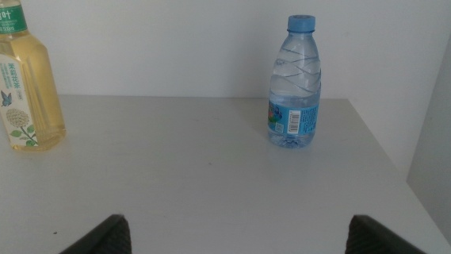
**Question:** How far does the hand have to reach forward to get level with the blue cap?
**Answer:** 13.3 inches

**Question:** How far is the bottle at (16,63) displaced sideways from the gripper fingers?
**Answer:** 9.5 inches left

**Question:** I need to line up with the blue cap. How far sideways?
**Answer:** 3.4 inches right

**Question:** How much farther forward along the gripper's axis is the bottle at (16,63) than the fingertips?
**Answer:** 12.5 inches

